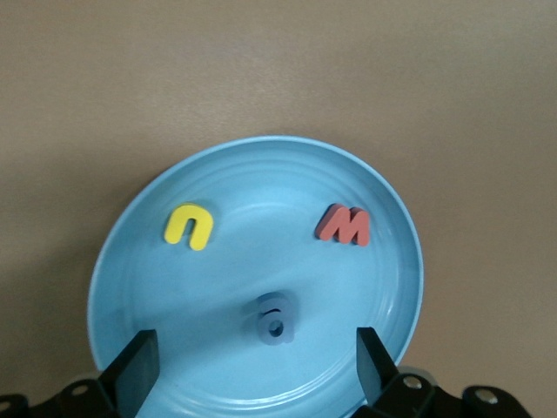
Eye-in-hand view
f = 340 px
real length of the red letter @ column 343, row 222: 32 mm
